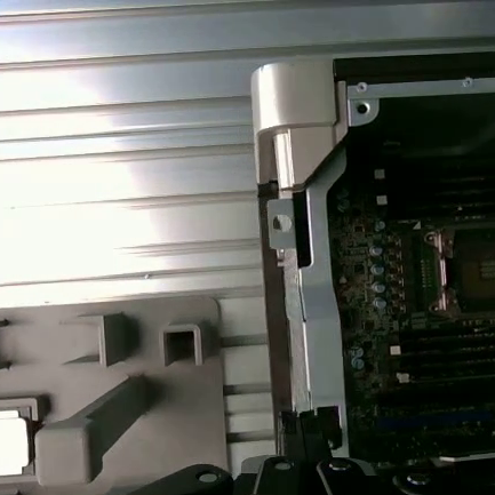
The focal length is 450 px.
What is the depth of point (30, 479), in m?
0.353
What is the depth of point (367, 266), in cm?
35.7
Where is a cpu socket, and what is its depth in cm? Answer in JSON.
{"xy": [489, 262], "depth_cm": 35.8}
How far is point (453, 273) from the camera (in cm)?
35.7
